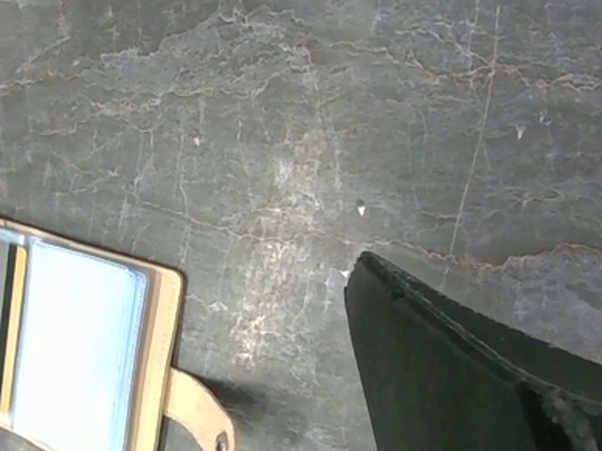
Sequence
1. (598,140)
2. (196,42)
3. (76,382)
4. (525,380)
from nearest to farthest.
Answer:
(525,380)
(598,140)
(196,42)
(76,382)

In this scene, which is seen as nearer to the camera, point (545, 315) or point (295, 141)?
point (545, 315)

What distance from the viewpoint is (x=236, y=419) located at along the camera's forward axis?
27.5 cm

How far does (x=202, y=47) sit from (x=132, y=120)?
4.5 cm

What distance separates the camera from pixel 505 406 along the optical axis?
0.085 metres

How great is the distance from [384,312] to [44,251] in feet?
0.696

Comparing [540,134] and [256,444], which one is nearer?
[540,134]

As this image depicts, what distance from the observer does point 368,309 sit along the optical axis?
0.138m

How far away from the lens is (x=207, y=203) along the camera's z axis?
0.887 feet

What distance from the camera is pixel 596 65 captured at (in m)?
0.219

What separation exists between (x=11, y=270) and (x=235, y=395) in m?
0.123

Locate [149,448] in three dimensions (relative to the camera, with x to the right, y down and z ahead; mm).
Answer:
(-65, 95, 284)

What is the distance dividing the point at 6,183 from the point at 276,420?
0.169 meters

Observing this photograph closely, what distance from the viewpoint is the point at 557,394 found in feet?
0.264

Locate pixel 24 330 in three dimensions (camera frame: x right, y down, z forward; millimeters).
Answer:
(-131, 51, 302)

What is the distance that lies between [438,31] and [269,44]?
0.061m

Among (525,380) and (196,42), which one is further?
(196,42)

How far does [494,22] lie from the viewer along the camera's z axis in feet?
0.745

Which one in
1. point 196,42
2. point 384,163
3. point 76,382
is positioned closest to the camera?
point 384,163

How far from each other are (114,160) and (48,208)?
45 millimetres

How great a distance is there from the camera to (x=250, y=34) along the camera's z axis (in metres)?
0.257

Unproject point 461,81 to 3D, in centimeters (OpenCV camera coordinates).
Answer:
(5.2, -4.8, 23.2)

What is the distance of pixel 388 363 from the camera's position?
0.412 ft
